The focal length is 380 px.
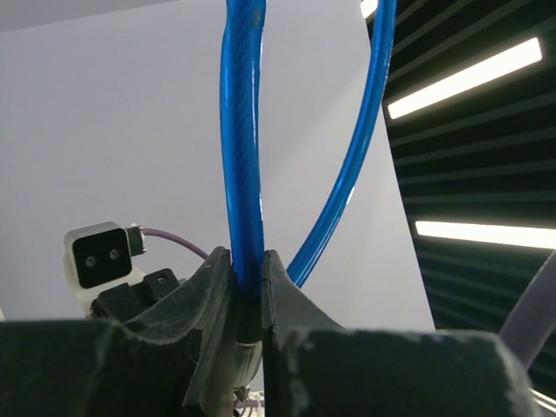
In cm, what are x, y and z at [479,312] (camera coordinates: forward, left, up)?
(267.0, -141.2, -72.7)

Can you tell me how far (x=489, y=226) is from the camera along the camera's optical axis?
7.744 feet

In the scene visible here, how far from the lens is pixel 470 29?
2147mm

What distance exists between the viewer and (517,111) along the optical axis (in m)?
2.082

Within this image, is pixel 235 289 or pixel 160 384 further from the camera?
pixel 235 289

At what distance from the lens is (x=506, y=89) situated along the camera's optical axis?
2.116 meters

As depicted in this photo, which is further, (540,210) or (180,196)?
(540,210)

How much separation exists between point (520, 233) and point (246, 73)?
2.467 meters

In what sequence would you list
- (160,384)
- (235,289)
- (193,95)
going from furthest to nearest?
1. (193,95)
2. (235,289)
3. (160,384)

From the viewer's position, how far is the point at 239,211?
12.2 cm

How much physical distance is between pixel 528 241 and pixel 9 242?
7.817 feet

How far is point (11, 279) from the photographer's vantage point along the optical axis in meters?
0.696

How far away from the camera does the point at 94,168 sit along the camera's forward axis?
2.456ft

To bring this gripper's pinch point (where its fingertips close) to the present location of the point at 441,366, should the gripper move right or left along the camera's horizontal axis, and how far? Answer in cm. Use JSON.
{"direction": "right", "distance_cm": 2.6}

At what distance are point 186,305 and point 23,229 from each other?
2.563ft

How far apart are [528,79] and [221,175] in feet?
6.331

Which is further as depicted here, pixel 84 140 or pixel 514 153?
pixel 514 153

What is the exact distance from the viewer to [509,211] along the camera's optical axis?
7.482 ft

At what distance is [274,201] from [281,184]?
0.045 m

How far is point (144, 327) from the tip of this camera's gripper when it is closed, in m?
0.080

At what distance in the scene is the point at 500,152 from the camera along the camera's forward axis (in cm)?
224.0

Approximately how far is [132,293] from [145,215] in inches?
21.33

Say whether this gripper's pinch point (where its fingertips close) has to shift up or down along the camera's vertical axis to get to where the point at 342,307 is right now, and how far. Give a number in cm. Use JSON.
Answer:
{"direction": "down", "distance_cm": 23.2}

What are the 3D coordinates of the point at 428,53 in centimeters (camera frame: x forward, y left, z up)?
(250.1, -98.3, 101.5)

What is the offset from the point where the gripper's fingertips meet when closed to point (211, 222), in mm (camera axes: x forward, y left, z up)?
(667, 134, -13)

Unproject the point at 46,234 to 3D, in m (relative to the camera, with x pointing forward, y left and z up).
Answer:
(0.718, 0.458, -0.052)

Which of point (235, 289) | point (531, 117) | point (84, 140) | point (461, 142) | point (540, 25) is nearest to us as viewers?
point (235, 289)
